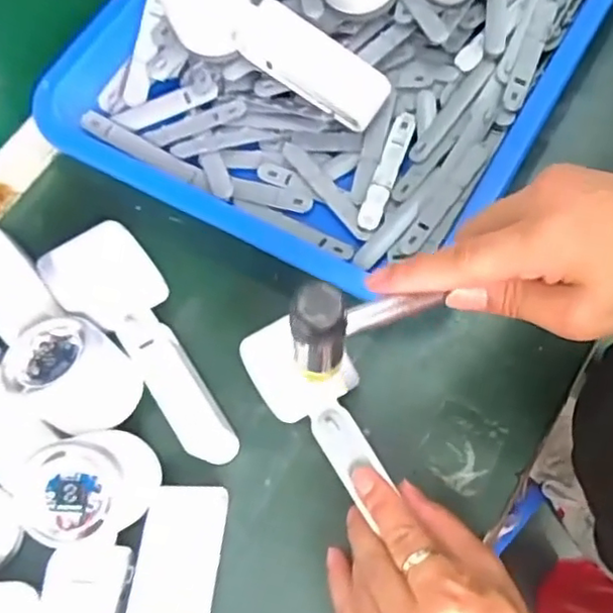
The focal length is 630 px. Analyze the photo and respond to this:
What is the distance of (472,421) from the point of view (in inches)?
15.25

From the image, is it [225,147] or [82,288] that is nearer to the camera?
[82,288]

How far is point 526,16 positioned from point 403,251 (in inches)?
8.02

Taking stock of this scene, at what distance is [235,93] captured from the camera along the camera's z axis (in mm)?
506

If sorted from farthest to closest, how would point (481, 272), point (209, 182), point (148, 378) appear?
point (209, 182) → point (148, 378) → point (481, 272)

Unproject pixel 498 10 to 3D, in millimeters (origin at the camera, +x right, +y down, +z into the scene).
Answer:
(148, -221, 476)

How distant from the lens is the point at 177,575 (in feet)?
1.23

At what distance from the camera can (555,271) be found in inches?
10.37

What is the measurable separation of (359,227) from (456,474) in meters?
0.18

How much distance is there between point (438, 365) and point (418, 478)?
7.8cm

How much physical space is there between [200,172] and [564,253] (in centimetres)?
30.0

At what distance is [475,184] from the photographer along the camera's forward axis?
17.02 inches

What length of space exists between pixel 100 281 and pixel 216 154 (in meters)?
0.13

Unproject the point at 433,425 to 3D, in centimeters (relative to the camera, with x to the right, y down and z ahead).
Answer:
(8.3, 7.7, 39.1)

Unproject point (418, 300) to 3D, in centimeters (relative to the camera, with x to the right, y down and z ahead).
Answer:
(5.5, -0.2, 29.7)

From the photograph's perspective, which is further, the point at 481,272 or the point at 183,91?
the point at 183,91

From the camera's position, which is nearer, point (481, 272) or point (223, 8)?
point (481, 272)

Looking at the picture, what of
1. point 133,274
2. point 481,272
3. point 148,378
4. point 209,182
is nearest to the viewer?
point 481,272

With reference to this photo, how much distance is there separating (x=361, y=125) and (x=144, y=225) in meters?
0.17

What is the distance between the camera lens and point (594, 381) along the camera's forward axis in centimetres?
31.5

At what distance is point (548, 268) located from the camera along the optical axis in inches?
10.40

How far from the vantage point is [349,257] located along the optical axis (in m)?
0.45

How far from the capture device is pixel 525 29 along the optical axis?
0.45 m
